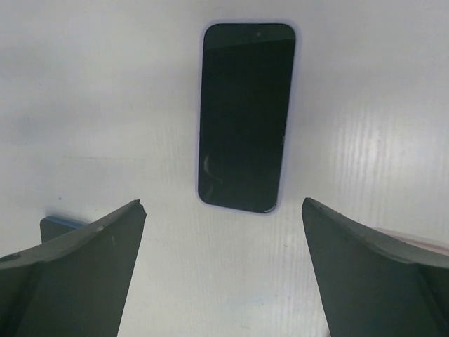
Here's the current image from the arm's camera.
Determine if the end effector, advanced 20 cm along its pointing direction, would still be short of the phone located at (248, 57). No.
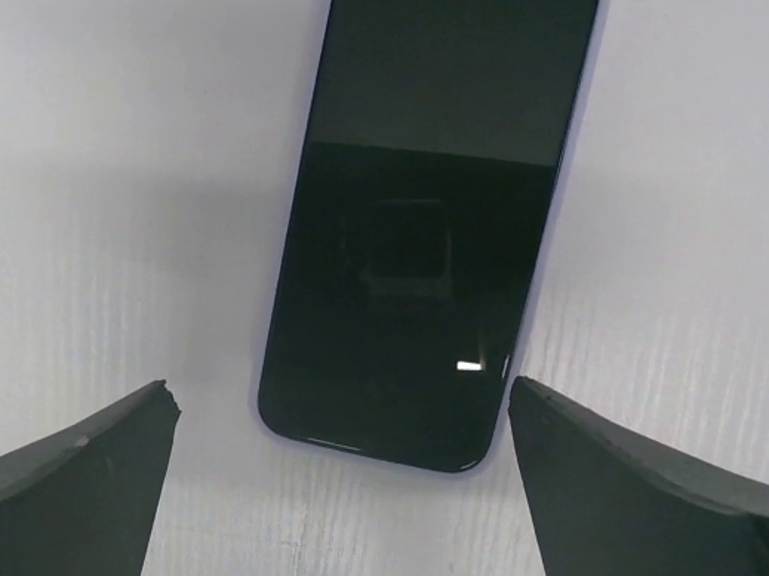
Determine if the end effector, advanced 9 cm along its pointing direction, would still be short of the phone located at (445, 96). No.
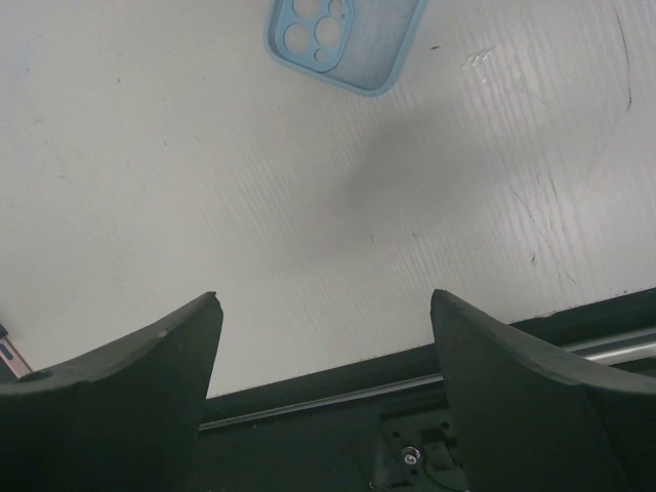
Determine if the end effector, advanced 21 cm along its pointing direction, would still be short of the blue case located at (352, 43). No.
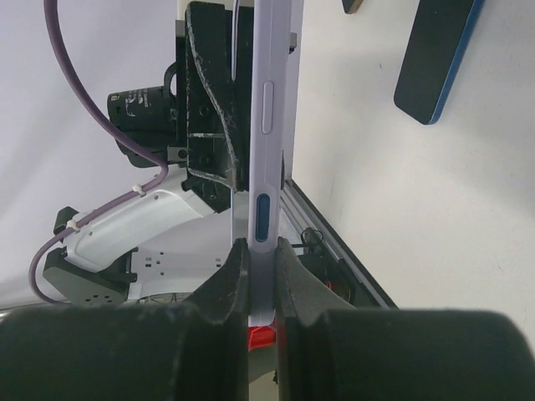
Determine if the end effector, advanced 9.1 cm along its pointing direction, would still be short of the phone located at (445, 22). Yes.
